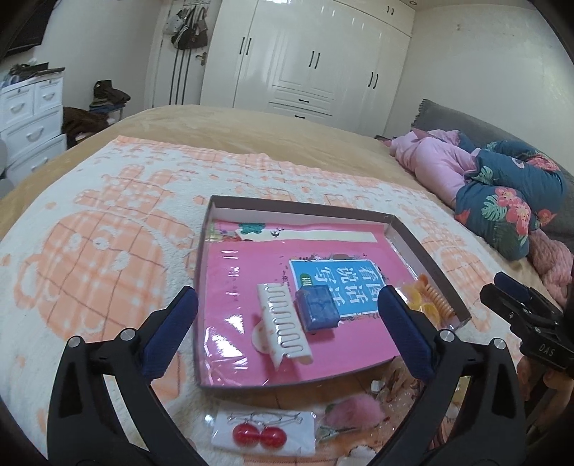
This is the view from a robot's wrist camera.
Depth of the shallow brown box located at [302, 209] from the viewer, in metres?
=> Its depth is about 0.31 m.
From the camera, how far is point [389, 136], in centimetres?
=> Depth: 250 cm.
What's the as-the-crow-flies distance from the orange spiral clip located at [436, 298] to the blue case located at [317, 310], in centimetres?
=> Around 18 cm, point to point.
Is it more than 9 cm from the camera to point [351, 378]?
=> yes
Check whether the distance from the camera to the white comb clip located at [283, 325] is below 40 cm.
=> yes
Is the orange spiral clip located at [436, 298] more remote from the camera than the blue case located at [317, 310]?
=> yes
